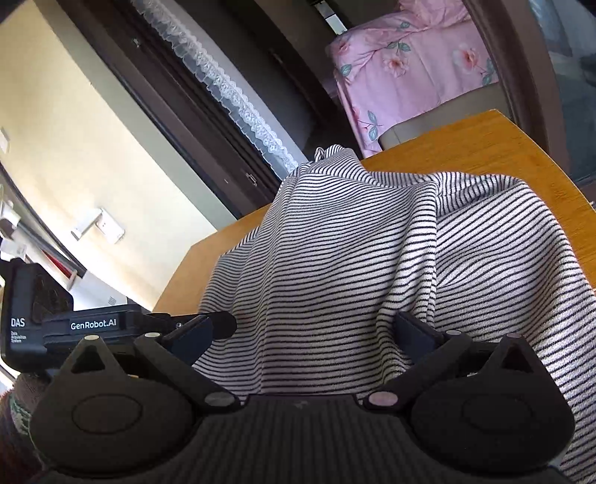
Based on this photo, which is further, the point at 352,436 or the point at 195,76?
the point at 195,76

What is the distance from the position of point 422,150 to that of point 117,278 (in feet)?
3.73

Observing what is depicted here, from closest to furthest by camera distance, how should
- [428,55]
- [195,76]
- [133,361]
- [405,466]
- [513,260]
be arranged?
1. [405,466]
2. [133,361]
3. [513,260]
4. [195,76]
5. [428,55]

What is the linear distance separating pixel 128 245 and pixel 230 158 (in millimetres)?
452

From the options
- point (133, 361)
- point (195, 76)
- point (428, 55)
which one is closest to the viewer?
point (133, 361)

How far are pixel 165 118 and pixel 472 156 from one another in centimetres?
65.9

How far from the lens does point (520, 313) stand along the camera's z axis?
10.8 cm

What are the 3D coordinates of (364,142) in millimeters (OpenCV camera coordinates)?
(263, -464, 1102)

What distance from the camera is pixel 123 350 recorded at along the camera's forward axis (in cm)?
7.3

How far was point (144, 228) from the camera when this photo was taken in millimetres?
720

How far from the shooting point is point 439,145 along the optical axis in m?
0.27

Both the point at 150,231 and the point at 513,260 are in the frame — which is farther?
the point at 150,231

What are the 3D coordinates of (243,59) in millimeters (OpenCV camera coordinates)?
(-538, -1778, 2094)

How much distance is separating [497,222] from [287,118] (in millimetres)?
2579

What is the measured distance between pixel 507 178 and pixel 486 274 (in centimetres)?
7.4

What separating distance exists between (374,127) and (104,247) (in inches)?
45.36

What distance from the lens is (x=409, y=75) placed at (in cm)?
86.9

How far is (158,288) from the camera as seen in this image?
938 millimetres

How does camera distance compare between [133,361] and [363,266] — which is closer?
[133,361]

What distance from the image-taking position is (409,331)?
0.11 meters

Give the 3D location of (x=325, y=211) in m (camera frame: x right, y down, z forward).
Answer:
(0.018, -0.030, 0.206)

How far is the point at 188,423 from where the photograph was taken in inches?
1.79

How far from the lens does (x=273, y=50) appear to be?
2508 mm
